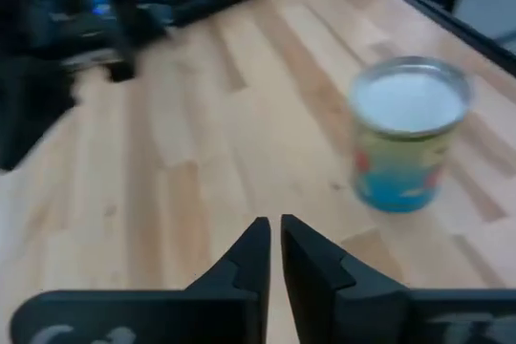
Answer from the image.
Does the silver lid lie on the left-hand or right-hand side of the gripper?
The silver lid? right.
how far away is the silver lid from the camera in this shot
Close to 18.9 centimetres.
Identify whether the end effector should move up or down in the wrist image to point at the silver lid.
Move the hand up.
